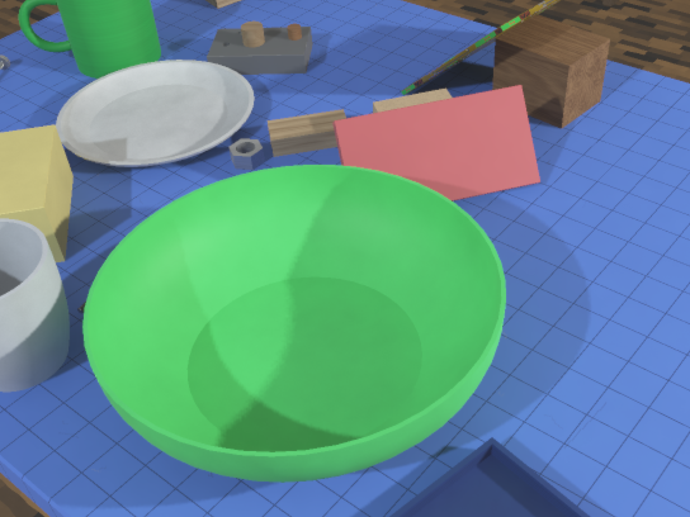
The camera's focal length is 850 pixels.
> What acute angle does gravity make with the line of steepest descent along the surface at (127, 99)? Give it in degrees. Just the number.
89
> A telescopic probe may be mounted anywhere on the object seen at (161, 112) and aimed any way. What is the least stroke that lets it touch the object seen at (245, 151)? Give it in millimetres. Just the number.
10
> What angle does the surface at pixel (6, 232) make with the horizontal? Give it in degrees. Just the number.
90
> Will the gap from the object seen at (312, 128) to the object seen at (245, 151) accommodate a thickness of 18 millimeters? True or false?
false
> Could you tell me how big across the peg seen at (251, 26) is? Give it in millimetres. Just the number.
21
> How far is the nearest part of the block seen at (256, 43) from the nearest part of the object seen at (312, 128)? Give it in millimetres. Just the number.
103
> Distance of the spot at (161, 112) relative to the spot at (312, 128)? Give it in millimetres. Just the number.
157
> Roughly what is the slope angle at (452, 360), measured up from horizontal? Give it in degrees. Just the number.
35
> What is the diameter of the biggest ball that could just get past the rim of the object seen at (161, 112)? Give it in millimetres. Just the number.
170
